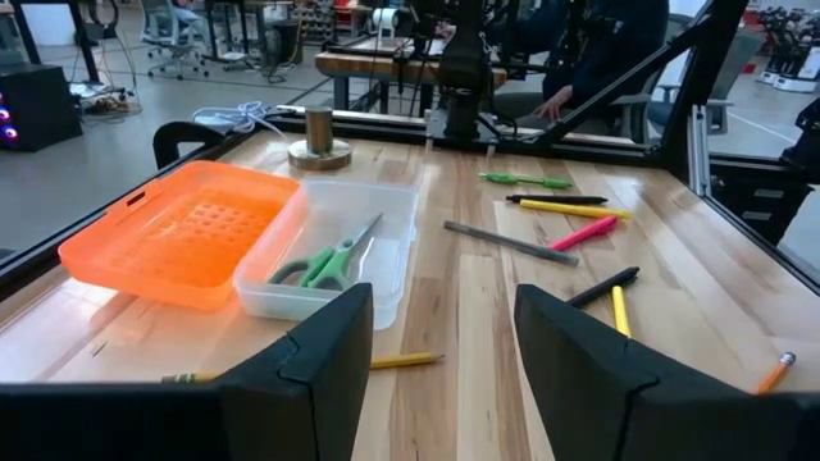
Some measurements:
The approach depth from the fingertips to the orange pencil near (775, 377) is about 15.8 cm.
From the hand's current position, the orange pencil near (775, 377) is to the right.
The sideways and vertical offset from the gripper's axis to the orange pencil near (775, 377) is 26.1 cm to the right and 15.0 cm down.
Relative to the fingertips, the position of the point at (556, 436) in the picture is lower.
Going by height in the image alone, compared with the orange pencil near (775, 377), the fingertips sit higher.
